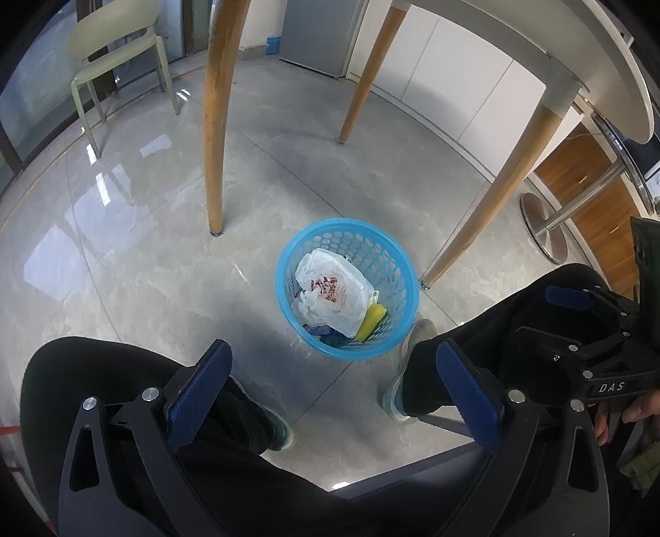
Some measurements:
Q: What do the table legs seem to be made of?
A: The table legs seem to be made mostly of light wood.
Q: Distance of the spot located at (371, 322) relative to the spot at pixel (452, 428)?
A: 32.2 cm
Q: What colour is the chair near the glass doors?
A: The chair is a pale green.
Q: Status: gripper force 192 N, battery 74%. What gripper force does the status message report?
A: 192 N
Q: Guess how far the blue perforated trash basket located at (392, 256) is from the lens.
A: 51.6 cm
Q: What is the depth value of the spot located at (371, 322)?
A: 53.6 cm
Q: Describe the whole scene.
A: Looking down at a shiny tiled floor, there is an open basket with a plastic bag and other rubbish in it, next to the legs of a table. A person in dark trousers is sitting close by, with dark gripper jaws in the foreground. A chair, a stool and some cabinets are visible around the room.
